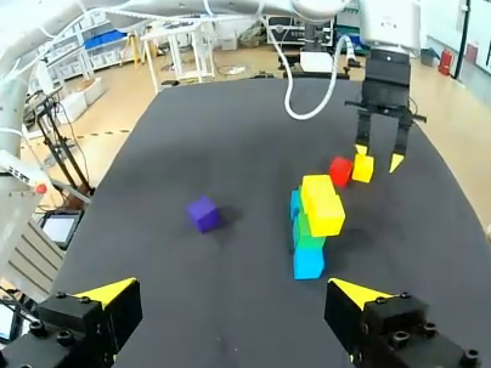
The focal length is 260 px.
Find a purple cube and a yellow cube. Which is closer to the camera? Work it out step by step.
Purple cube: pixel (203, 213), depth ≈ 32.9 cm
Yellow cube: pixel (362, 162), depth ≈ 37.7 cm
Depths: 32.9 < 37.7
Closer: purple cube
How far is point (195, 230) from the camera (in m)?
0.348
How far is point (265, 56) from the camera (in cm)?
318.2
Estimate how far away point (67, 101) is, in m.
2.327
